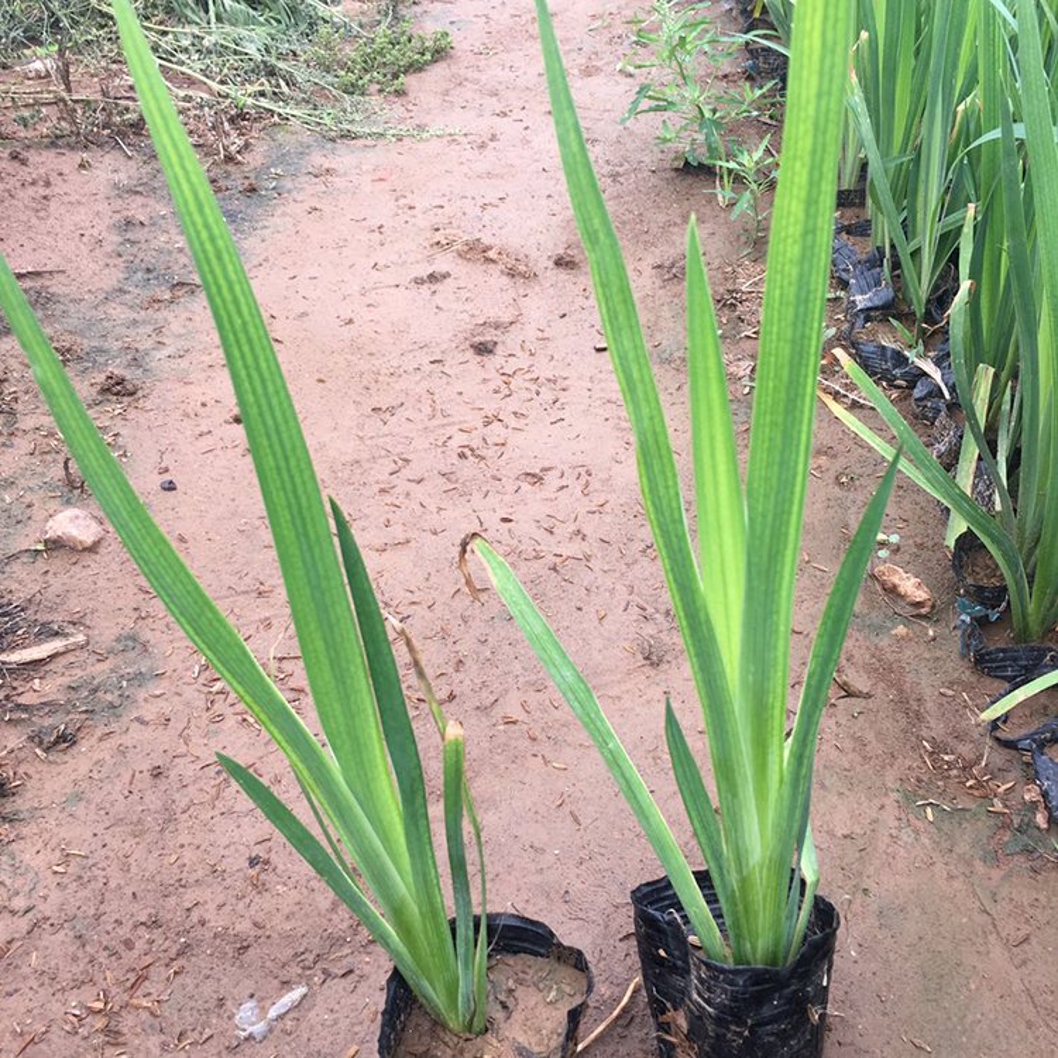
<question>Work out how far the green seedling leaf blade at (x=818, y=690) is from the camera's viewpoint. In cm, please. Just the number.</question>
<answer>73</answer>
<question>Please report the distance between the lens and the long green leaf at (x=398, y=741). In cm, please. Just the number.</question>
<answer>74</answer>
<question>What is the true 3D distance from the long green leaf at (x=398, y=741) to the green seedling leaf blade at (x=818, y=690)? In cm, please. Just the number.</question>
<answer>20</answer>
